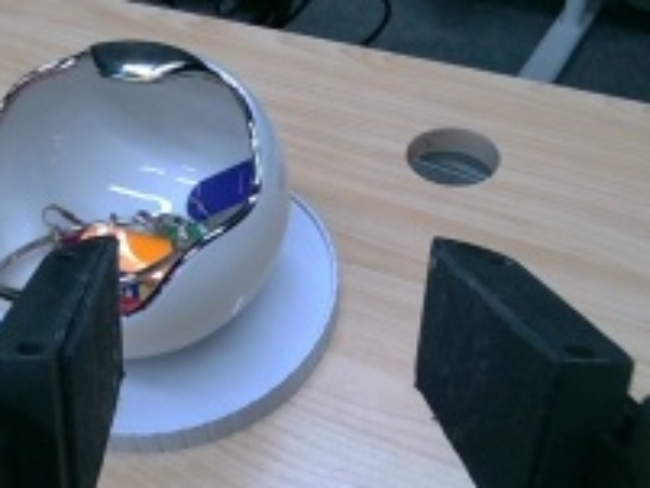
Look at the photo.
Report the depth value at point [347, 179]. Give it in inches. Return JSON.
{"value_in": 15.5}
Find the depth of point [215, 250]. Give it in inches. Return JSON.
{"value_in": 9.5}
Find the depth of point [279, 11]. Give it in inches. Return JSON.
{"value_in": 69.8}
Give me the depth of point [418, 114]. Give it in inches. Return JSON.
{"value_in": 17.0}
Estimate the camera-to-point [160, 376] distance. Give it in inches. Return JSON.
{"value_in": 11.4}
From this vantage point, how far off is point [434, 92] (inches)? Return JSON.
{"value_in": 17.6}
